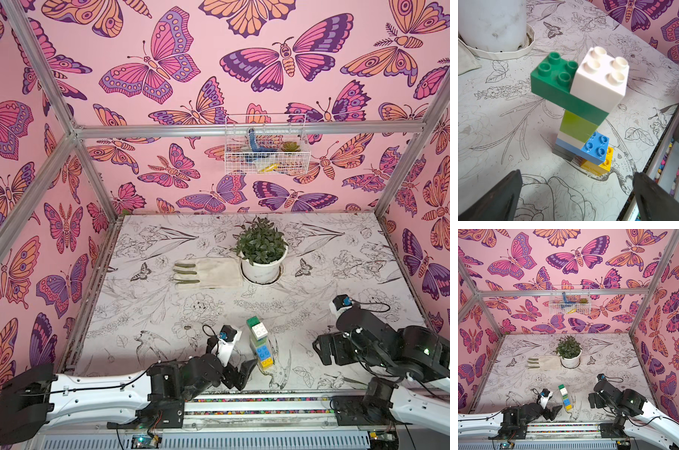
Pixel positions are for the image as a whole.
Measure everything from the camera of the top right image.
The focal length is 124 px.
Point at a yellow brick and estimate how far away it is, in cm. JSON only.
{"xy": [599, 167], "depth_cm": 16.9}
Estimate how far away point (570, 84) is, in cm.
9.0
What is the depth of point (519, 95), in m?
0.233
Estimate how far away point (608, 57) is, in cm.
8.6
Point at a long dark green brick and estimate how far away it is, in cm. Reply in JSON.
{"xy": [553, 80], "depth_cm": 8.9}
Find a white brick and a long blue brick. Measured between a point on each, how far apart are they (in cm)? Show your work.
White brick: at (598, 82), depth ≈ 7.4 cm
Long blue brick: at (594, 147), depth ≈ 15.5 cm
Offset in the image plane ≈ 6.1 cm
Depth offset = 15.5 - 7.4 = 8.1 cm
Distance = √(offset in the image plane² + depth offset²) = √(6.1² + 8.1²) = 10.1 cm
